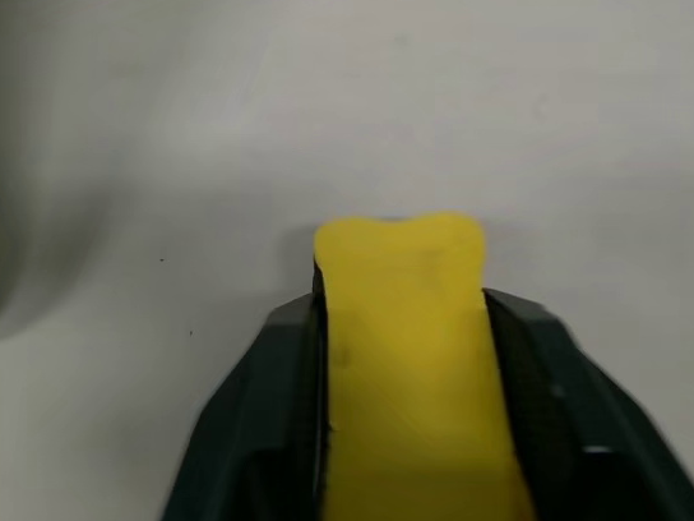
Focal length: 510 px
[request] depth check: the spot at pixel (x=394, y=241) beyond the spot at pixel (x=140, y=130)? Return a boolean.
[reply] false
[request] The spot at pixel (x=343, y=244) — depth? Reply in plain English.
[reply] It's 9.8 cm away.
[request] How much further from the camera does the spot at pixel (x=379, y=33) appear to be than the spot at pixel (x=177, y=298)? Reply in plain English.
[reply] Approximately 4.0 cm.
